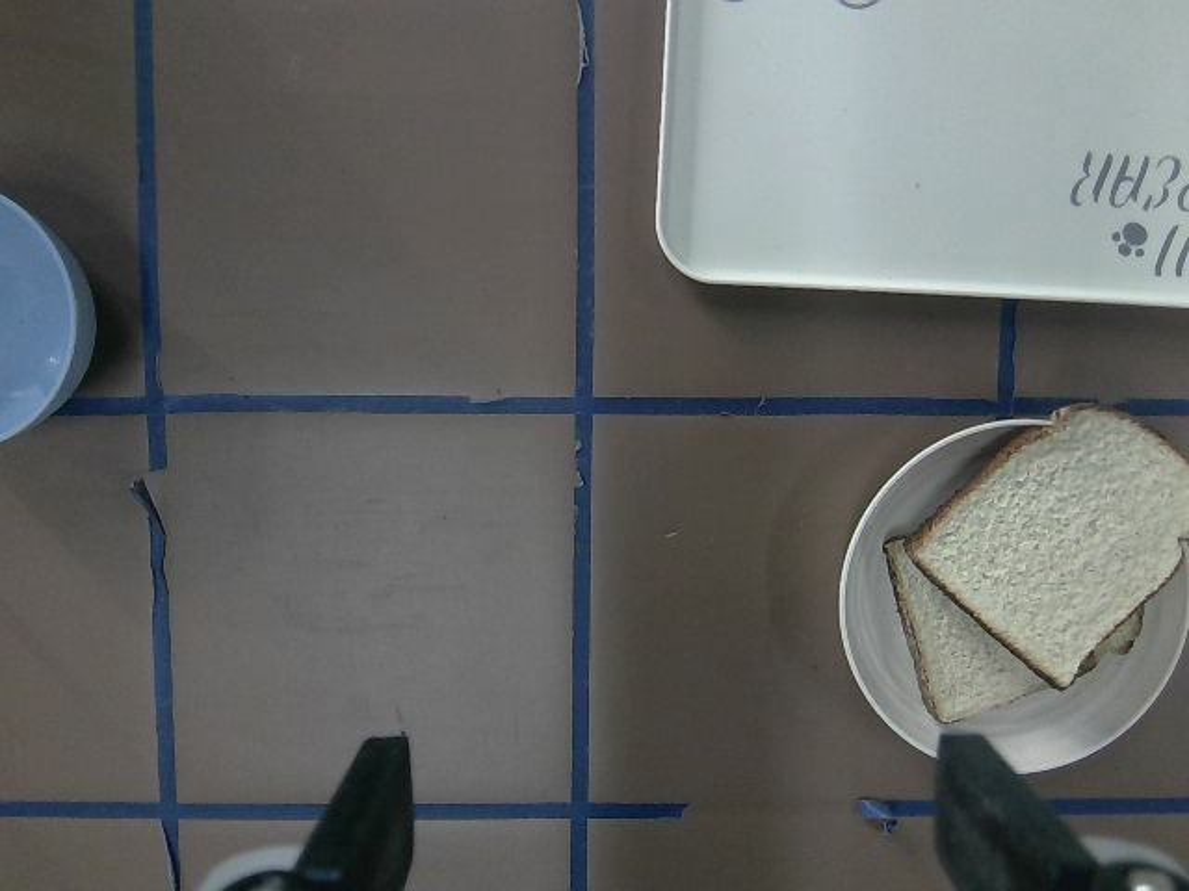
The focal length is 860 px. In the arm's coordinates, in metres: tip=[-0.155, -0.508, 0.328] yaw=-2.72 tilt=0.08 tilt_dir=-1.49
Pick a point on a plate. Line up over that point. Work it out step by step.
Plate: at (1050, 728)
Going straight down, the gripper lands at: (611, 527)
Gap right in the picture ≈ 0.251 m
Gap up in the picture ≈ -0.121 m
Picture right, in the arm's axes = (cos(yaw), sin(yaw)) = (cos(-2.72), sin(-2.72)) = (-0.912, -0.409)
Picture up, in the arm's axes = (-sin(yaw), cos(yaw)) = (0.409, -0.912)
Move = gap right · picture right + gap up · picture up = 0.251 · (-0.912, -0.409) + (-0.121) · (0.409, -0.912) = (-0.278, 0.008) m
Target = tip + move = (-0.155, -0.508) + (-0.278, 0.008) = (-0.433, -0.500) m
Distance to move = √((-0.278)² + 0.008²) = 0.278 m
Lined up to begin with (within 0.02 m)? 0.278 ≥ 0.02, so no
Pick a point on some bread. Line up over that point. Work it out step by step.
Bread: at (1050, 548)
Going straight down, the gripper lands at: (611, 527)
Gap right in the picture ≈ 0.234 m
Gap up in the picture ≈ -0.012 m
Picture right, in the arm's axes = (cos(yaw), sin(yaw)) = (cos(-2.72), sin(-2.72)) = (-0.912, -0.409)
Picture up, in the arm's axes = (-sin(yaw), cos(yaw)) = (0.409, -0.912)
Move = gap right · picture right + gap up · picture up = 0.234 · (-0.912, -0.409) + (-0.012) · (0.409, -0.912) = (-0.218, -0.085) m
Target = tip + move = (-0.155, -0.508) + (-0.218, -0.085) = (-0.373, -0.593) m
Distance to move = √((-0.218)² + (-0.085)²) = 0.234 m
Lined up to begin with (within 0.02 m)? 0.234 ≥ 0.02, so no
